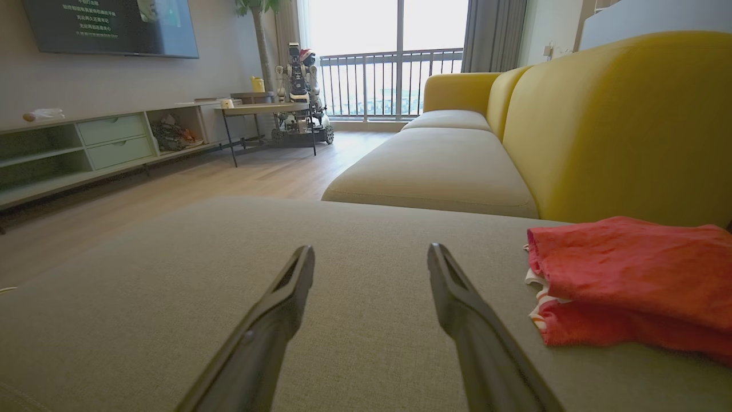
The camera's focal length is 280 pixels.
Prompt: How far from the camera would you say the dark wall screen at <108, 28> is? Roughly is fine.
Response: 188 centimetres.

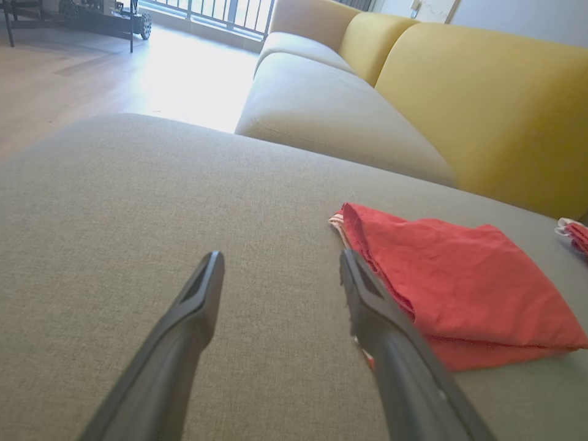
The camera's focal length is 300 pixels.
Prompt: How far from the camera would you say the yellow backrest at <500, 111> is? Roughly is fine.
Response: 75 centimetres.

